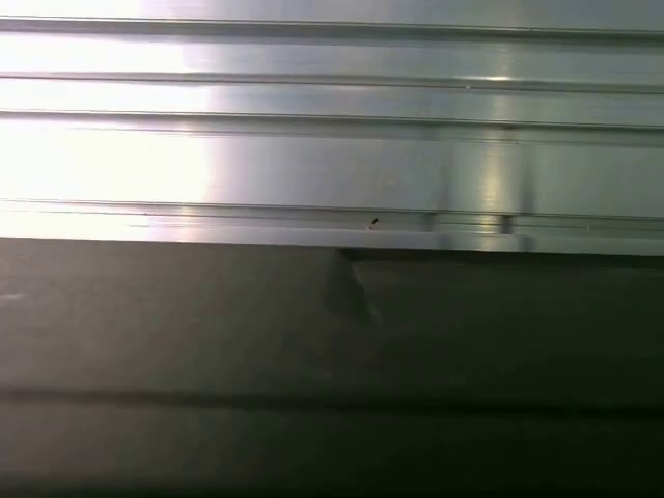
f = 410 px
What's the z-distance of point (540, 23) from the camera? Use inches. around 6.8 inches
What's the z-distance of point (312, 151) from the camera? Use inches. around 7.4 inches
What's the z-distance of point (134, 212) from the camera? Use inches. around 7.7 inches
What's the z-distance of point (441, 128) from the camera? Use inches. around 7.3 inches
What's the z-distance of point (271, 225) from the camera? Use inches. around 7.7 inches
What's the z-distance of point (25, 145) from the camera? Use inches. around 7.5 inches
